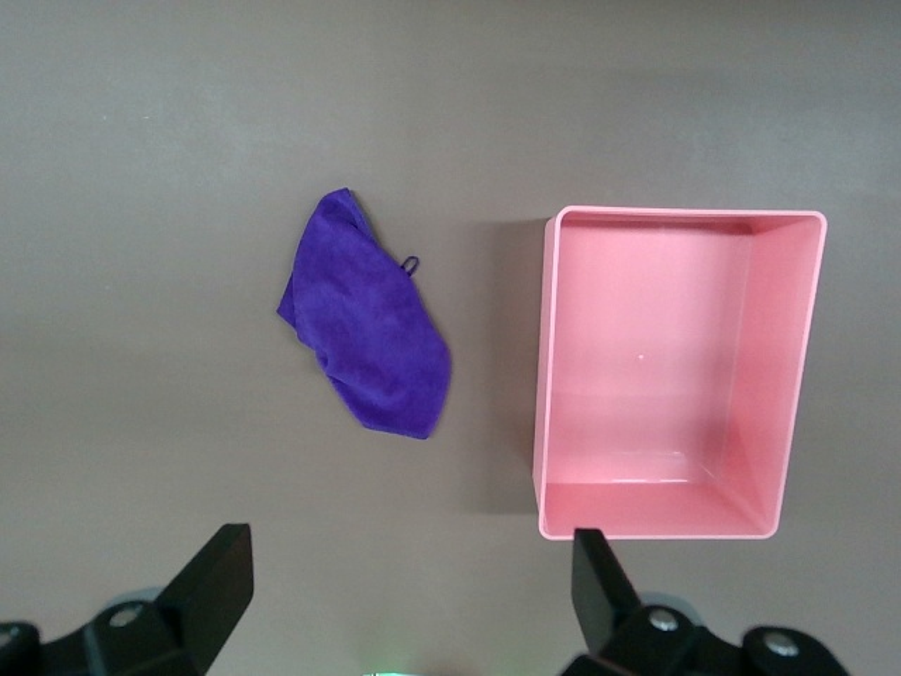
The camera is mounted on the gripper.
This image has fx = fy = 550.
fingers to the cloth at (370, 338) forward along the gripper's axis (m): 0.420
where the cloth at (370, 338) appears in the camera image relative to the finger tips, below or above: above
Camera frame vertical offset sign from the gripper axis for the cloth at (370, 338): up
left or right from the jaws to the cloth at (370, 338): left
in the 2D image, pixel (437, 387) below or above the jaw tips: above
